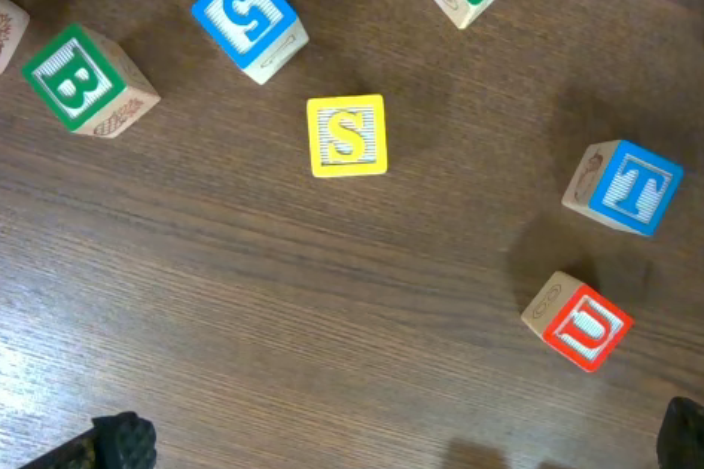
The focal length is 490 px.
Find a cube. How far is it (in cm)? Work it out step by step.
Location: (624, 183)
Edges: (579, 165), (665, 208)
Size in the image = √((665 - 579)² + (208 - 165)²) = 96 px
True size ≈ 4.0 cm
Depth = focal length × true size / size in the image = 490 × 4.0 / 96 = 20.4 cm
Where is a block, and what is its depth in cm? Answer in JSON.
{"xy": [85, 78], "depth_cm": 18.5}
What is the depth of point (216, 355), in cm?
23.8
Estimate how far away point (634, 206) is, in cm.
19.7
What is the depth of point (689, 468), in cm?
7.8
